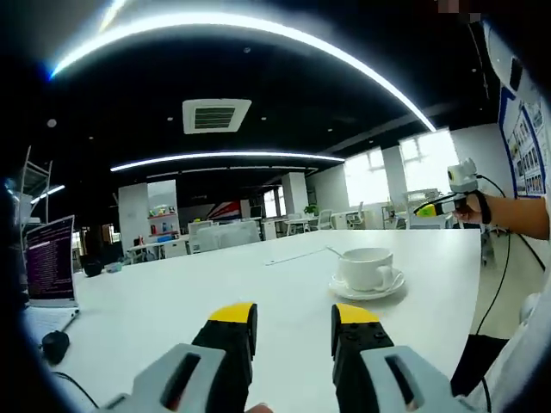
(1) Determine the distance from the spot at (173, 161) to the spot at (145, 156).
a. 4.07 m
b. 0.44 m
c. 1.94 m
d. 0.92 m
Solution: d.
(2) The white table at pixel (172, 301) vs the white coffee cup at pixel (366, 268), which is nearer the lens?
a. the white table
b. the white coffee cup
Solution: b.
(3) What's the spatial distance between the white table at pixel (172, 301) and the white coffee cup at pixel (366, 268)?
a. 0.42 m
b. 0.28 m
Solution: a.
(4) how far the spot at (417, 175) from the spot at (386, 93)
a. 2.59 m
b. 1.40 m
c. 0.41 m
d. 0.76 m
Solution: a.
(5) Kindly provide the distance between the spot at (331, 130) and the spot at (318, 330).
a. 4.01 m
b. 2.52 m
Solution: a.
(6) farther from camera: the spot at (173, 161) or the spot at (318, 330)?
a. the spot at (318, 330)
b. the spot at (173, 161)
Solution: b.
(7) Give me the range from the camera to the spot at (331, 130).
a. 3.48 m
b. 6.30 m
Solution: a.
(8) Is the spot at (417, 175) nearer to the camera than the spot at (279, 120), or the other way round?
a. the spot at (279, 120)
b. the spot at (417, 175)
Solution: a.
